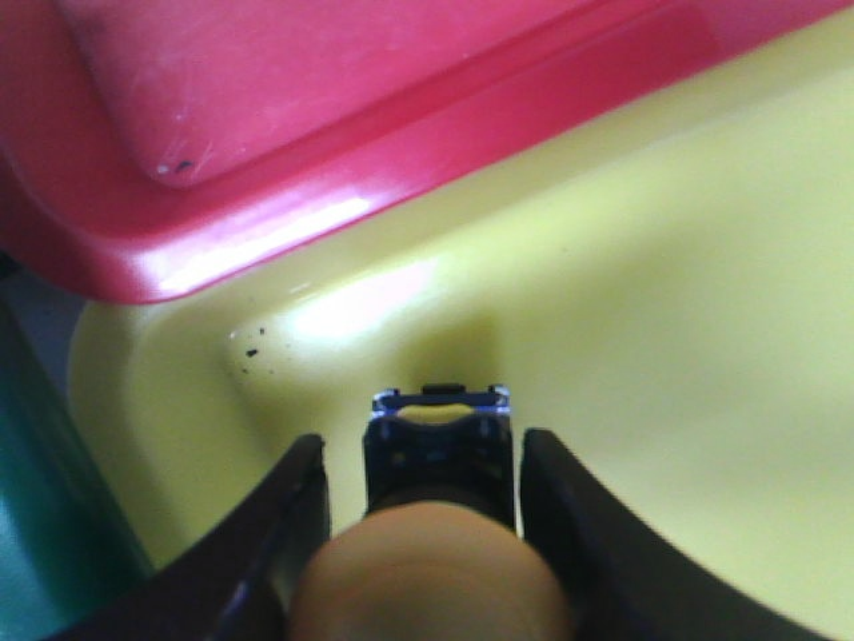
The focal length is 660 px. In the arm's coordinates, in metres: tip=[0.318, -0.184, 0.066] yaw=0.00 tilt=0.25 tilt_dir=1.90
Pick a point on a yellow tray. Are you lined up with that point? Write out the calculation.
Yellow tray: pixel (645, 273)
Where the gripper would land: (439, 485)
Gap right in the image ≈ 0.047 m
Gap up in the image ≈ 0.033 m
Image right, in the arm's axes = (cos(yaw), sin(yaw)) = (cos(0.00), sin(0.00)) = (1.000, 0.000)
Image up, in the arm's axes = (-sin(yaw), cos(yaw)) = (0.000, 1.000)
Move = gap right × image right + gap up × image up = 0.047 × (1.000, 0.000) + 0.033 × (0.000, 1.000) = (0.047, 0.033) m
Goal = tip + move = (0.318, -0.184) + (0.047, 0.033) = (0.365, -0.151) m
Length of the move = √(0.047² + 0.033²) = 0.057 m
Lined up (within 0.02 m)? 0.057 ≥ 0.02, so no
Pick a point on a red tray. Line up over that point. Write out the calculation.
Red tray: pixel (322, 114)
Where the gripper would land: (439, 485)
Gap right in the image ≈ -0.029 m
Gap up in the image ≈ 0.072 m
Image right, in the arm's axes = (cos(yaw), sin(yaw)) = (cos(0.00), sin(0.00)) = (1.000, 0.000)
Image up, in the arm's axes = (-sin(yaw), cos(yaw)) = (0.000, 1.000)
Move = gap right × image right + gap up × image up = -0.029 × (1.000, 0.000) + 0.072 × (0.000, 1.000) = (-0.029, 0.072) m
Goal = tip + move = (0.318, -0.184) + (-0.029, 0.072) = (0.289, -0.112) m
Length of the move = √((-0.029)² + 0.072²) = 0.078 m
Lined up already (within 0.02 m)? 0.078 ≥ 0.02, so no
